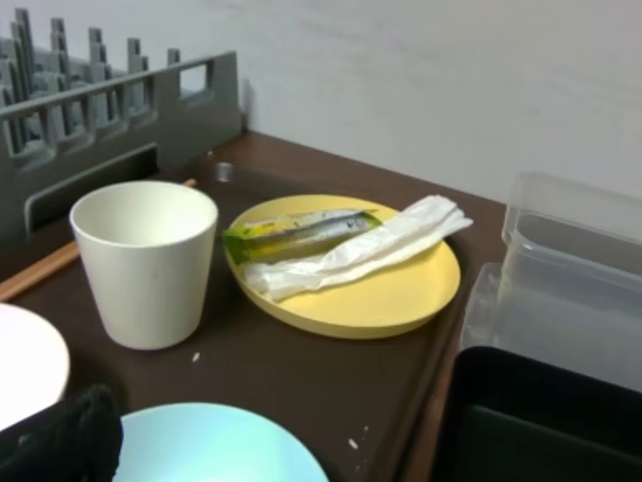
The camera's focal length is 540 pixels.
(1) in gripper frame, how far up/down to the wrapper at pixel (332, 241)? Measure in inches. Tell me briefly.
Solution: Go 4.3 inches down.
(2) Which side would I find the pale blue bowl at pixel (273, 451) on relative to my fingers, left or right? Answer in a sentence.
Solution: To reach the pale blue bowl at pixel (273, 451), the hand has to go left.
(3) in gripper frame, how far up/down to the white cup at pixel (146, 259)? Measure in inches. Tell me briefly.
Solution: Move 2.2 inches down.
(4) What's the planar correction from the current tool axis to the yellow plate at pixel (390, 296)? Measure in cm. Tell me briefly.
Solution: You'd move 0.9 centimetres to the right and 13.8 centimetres down.
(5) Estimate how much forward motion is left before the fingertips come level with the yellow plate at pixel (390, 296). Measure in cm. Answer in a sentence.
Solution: The axial distance from the jaws to the yellow plate at pixel (390, 296) is 28.4 centimetres.
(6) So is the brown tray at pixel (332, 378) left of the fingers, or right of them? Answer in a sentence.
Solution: Measured against the claw, the brown tray at pixel (332, 378) lies left.
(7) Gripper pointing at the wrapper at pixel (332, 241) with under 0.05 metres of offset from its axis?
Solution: no
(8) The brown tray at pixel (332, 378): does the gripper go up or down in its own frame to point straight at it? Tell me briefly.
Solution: Shift down.
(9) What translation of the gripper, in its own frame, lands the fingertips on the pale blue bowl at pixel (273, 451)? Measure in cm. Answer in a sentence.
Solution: Move the gripper 4.9 centimetres to the left, 12.2 centimetres down and 11.4 centimetres forward.
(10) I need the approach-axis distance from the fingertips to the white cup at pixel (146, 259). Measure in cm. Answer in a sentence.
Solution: Ignoring sideways offset, the white cup at pixel (146, 259) is ahead of the fingertips along the approach axis by 17.8 centimetres.
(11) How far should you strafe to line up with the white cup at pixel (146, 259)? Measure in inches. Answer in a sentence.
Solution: The lateral shift required before the jaws line up with the white cup at pixel (146, 259) is 4.8 inches to the left.
